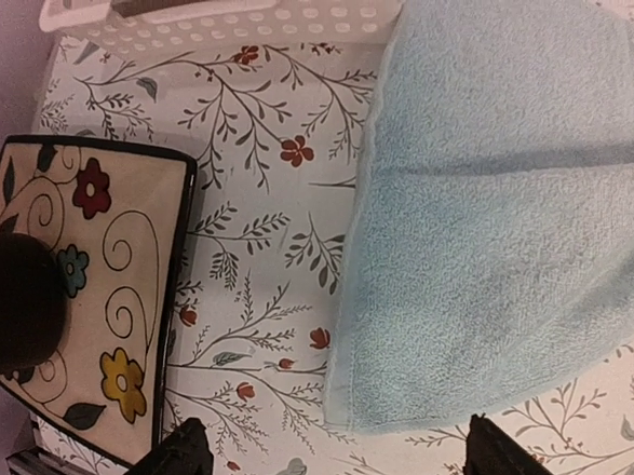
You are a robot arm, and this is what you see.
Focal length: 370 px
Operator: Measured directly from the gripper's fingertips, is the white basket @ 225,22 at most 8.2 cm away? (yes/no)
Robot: no
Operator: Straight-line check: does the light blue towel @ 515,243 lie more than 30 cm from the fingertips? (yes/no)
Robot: no
